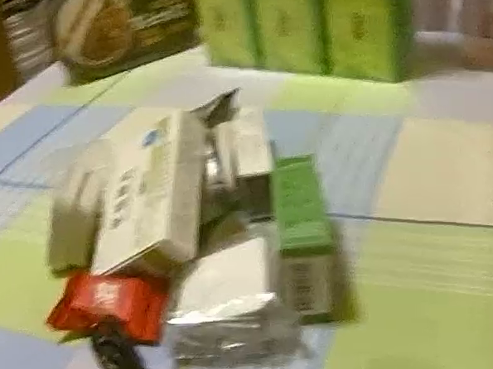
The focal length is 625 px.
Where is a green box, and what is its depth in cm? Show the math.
Pixel: (306, 223)
Edge pixels: (277, 240), (333, 235)
Apparent size = √((333 - 277)² + (240 - 235)²) = 56 px
Actual size ≈ 3.1 cm
Distance = focal length · actual size / apparent size = 625 · 3.1 / 56 = 34.6 cm
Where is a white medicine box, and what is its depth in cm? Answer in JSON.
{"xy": [153, 189], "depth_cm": 38.8}
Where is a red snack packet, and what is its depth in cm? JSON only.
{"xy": [112, 305], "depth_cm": 36.1}
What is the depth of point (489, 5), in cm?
59.1
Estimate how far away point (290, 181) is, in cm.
38.0
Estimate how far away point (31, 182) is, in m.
0.549
